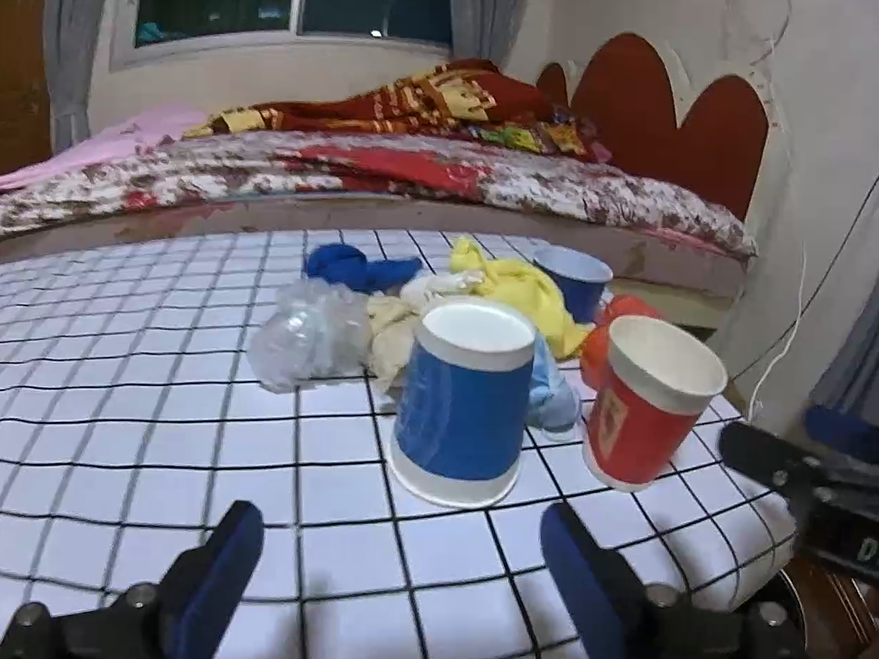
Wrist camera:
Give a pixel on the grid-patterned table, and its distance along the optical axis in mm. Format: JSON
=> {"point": [58, 407], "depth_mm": 227}
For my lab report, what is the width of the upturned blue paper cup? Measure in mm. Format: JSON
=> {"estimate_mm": 58}
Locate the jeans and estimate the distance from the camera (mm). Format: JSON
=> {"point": null, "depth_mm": null}
